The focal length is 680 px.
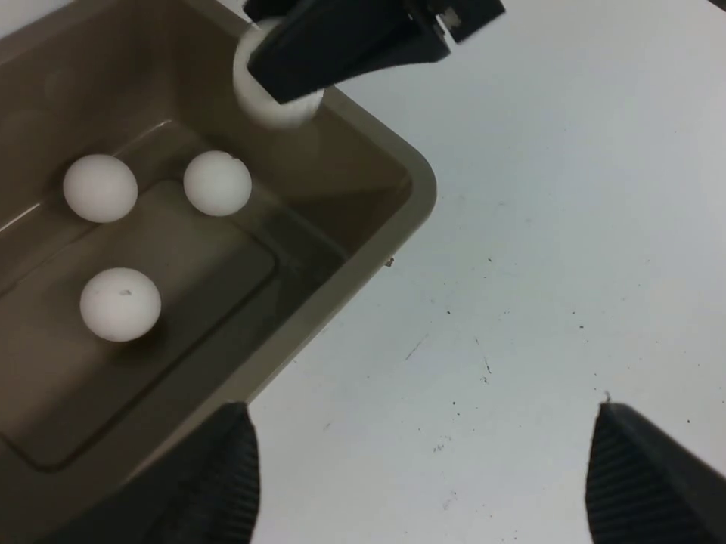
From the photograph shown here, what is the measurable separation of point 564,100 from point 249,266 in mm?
295

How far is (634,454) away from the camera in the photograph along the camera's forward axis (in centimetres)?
9.6

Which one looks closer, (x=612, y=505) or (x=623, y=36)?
(x=612, y=505)

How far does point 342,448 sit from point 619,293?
0.222m

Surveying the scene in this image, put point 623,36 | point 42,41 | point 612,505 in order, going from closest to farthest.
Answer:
point 612,505
point 42,41
point 623,36

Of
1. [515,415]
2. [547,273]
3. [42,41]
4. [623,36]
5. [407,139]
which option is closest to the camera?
[42,41]

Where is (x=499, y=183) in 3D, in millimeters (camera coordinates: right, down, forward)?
(101, -66, 499)

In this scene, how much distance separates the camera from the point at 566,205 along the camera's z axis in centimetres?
49.6

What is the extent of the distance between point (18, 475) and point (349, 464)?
168 millimetres

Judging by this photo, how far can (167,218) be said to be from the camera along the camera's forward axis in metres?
0.448

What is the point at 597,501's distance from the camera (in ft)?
0.368

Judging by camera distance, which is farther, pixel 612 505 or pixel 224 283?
pixel 224 283

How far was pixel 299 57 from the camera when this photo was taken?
10.09 inches

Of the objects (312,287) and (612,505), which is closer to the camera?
(612,505)

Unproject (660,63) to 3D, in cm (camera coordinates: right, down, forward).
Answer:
(26.2, -18.5, 59.1)

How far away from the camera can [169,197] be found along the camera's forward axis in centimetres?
45.5

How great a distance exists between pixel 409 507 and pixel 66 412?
0.630 feet

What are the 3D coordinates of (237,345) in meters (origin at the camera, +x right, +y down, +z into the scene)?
(-0.074, 0.044, 0.411)

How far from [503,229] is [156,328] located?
0.783ft

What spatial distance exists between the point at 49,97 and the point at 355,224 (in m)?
0.185

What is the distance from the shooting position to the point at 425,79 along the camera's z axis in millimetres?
540

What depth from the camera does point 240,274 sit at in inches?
17.11

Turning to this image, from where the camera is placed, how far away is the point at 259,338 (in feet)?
1.359
